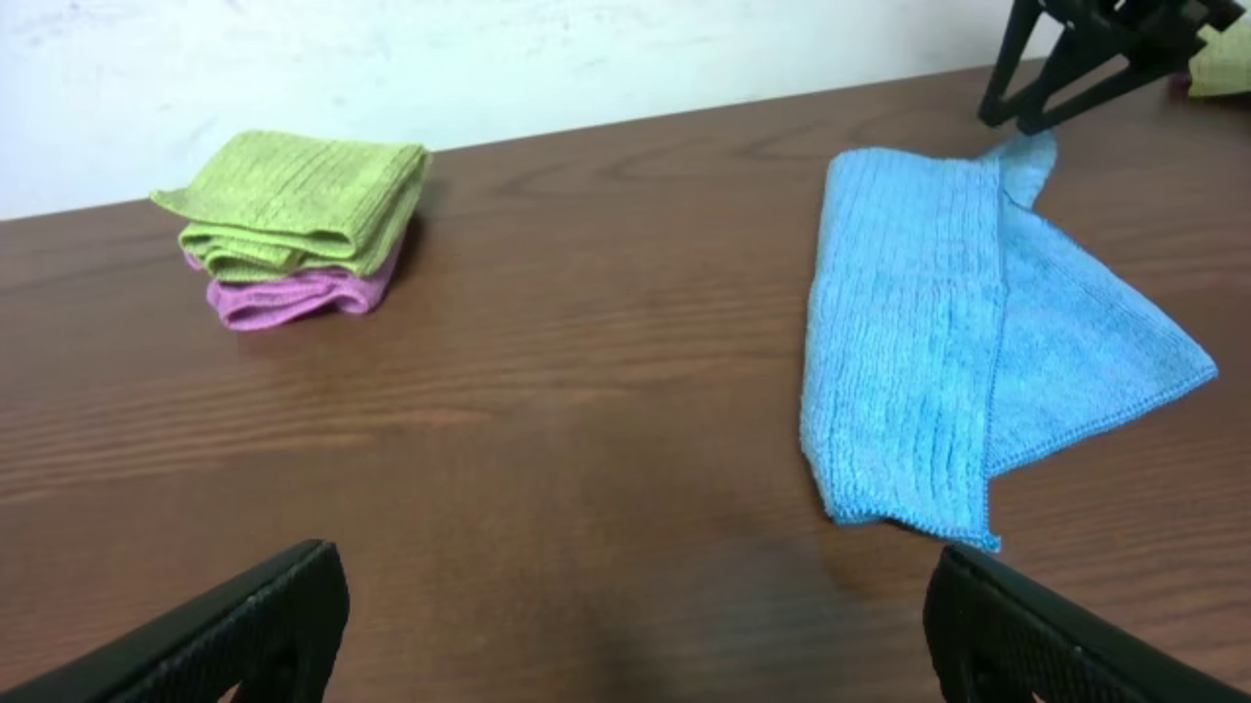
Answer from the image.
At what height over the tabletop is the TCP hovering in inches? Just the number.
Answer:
5.7
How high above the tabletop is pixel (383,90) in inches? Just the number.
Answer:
2.1
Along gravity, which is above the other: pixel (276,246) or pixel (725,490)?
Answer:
pixel (276,246)
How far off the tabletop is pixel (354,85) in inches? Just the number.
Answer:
2.4
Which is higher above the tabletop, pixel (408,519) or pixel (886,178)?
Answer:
pixel (886,178)
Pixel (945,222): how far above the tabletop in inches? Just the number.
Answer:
0.9
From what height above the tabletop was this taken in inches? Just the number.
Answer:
9.2
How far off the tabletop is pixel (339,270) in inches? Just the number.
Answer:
1.2
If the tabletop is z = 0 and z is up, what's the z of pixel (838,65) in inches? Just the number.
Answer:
0.6
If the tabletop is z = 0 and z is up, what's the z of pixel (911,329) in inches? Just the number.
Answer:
0.7
